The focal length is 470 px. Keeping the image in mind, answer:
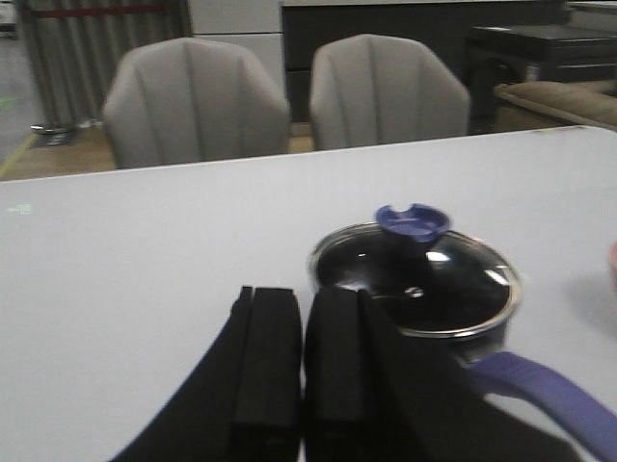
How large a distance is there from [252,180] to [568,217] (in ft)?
1.60

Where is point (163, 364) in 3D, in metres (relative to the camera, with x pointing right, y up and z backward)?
(-0.130, -0.138, -0.423)

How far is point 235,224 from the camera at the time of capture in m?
0.67

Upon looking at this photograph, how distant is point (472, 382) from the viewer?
328mm

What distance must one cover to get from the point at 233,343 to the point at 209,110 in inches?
50.85

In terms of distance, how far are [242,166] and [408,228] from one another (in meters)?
0.55

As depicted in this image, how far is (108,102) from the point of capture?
1174 millimetres

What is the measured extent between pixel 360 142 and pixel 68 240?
935mm

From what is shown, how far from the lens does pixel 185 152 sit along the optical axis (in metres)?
1.32

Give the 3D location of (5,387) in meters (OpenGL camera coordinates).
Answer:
(-0.256, -0.150, -0.400)

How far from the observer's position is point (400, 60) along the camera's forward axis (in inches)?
54.66

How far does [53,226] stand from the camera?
66.1cm

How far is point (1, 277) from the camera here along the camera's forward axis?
1.802ft

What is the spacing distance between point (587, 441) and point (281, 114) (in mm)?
1107

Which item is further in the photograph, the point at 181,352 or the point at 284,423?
the point at 181,352

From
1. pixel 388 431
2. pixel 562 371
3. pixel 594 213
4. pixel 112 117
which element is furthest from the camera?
pixel 112 117

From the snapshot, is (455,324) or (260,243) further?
(260,243)

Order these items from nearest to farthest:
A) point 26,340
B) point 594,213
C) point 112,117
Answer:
point 26,340, point 594,213, point 112,117

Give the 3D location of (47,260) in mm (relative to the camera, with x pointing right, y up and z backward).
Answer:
(-319, -62, -581)

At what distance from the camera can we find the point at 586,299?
0.49 meters

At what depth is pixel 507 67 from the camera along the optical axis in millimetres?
2045

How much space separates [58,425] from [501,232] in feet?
1.78

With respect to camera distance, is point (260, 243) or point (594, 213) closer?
point (260, 243)
